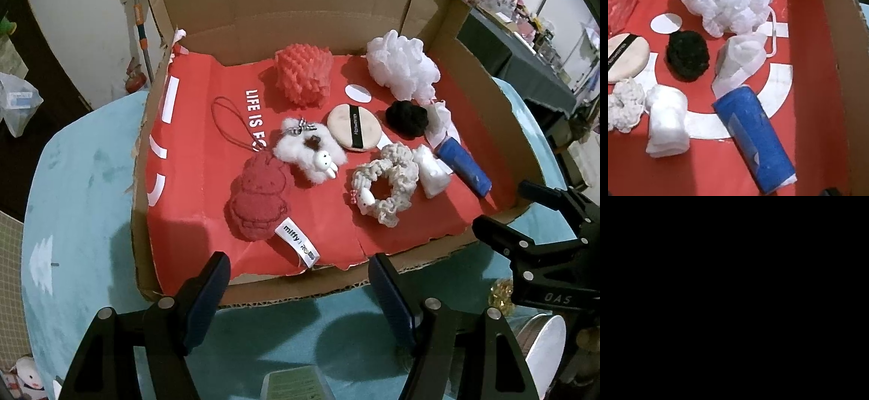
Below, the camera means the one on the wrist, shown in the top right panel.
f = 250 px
Question: In the real world, how wide is the blue roll at pixel (757,138)?
Answer: about 1.1 inches

